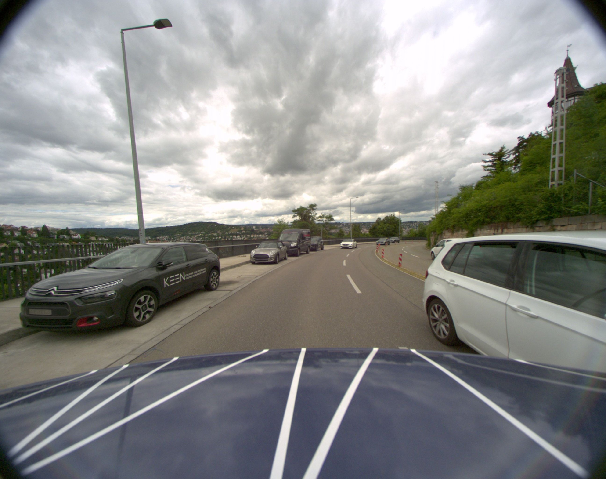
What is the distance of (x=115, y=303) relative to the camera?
3456mm

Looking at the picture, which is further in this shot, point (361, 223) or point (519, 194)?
point (361, 223)

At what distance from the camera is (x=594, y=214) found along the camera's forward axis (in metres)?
8.32

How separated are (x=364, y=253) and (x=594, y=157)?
1572 centimetres

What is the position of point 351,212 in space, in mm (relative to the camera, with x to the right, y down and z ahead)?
(10902, -6806, 48973)

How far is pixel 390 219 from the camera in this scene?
2870 inches

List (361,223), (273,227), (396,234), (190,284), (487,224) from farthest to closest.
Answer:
(396,234), (361,223), (273,227), (487,224), (190,284)

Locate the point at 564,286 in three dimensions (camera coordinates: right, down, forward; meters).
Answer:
(3.45, 0.59, 2.82)

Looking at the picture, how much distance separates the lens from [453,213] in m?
18.6

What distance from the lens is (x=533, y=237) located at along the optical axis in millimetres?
10809

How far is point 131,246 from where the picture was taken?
9.10 m

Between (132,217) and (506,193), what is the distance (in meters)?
19.8

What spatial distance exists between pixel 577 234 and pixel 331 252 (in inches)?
705

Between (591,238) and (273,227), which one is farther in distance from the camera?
(273,227)

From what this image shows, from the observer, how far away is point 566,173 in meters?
10.2

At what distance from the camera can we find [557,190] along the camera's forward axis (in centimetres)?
954

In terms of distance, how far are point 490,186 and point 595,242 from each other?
13.9 metres

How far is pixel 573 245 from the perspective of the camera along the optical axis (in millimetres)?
8972

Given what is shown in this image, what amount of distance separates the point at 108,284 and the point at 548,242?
16213 mm

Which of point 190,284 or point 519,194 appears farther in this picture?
point 519,194

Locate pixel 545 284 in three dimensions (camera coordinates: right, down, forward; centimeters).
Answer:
(313, 55, 276)

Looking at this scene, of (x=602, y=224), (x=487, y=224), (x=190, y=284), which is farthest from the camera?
(x=487, y=224)

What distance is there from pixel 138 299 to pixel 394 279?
8.29m
